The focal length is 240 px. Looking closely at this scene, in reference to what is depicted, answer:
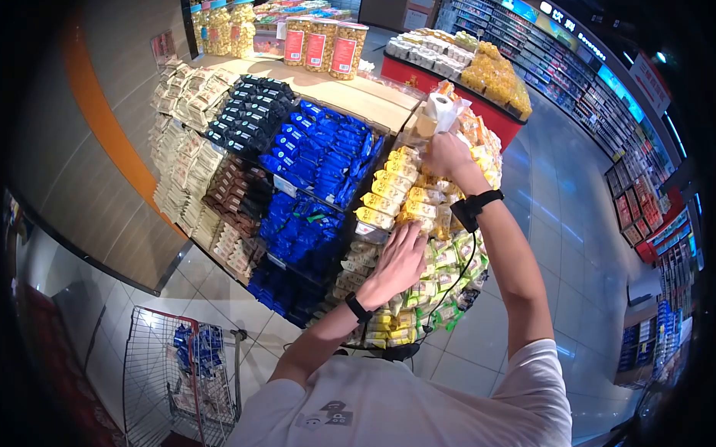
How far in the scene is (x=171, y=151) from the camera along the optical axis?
77.6 centimetres

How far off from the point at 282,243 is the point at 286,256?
4.5cm

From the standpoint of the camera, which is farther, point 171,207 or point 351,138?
point 171,207

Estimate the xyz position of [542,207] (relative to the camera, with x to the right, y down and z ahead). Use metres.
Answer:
(2.083, -0.176, 2.047)

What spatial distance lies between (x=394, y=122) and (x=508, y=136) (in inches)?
83.26

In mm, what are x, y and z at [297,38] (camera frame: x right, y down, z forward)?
(-214, -645, 614)

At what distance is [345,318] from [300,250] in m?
0.38

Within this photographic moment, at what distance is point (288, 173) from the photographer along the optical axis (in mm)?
604

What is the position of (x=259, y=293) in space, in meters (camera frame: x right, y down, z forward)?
(-0.402, 0.288, 0.872)

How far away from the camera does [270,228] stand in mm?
761

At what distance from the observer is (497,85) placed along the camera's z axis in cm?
164.9

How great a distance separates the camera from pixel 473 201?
1.239 feet

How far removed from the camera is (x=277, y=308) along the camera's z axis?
85.2 centimetres

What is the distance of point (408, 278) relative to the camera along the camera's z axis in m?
0.45

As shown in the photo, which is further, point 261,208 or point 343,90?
point 261,208

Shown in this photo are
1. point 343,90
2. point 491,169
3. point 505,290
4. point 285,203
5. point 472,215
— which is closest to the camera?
point 505,290

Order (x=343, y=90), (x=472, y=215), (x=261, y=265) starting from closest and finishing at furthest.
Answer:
(x=472, y=215) < (x=343, y=90) < (x=261, y=265)

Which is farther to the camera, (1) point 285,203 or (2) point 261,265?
(2) point 261,265

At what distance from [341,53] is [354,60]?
0.182ft

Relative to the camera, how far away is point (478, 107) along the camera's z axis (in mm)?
2113

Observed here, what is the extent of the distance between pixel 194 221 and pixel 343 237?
81.5 cm

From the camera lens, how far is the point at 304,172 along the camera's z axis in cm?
61.0

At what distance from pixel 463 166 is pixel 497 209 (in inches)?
4.02
